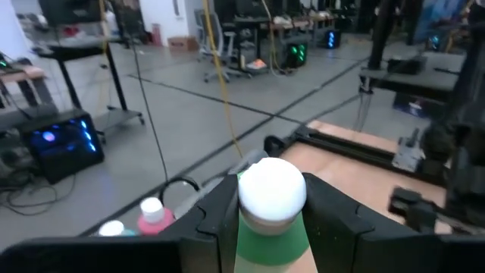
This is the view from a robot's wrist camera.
Reading the image from its right edge, does the white cap at (152, 207) come later than the green bottle at (273, 245)?

yes

With the photo rotated by two full turns, is the green bottle at (273, 245) to the left or right of the white cap at (152, 207)?

right

Suppose a radar at the camera lens pinged once. Would the echo off the white cap at (152, 207) arrive after the echo off the green bottle at (273, 245)?

yes

Would the white cap at (152, 207) need a longer hook than the green bottle at (273, 245) to pull it in to the camera?

yes

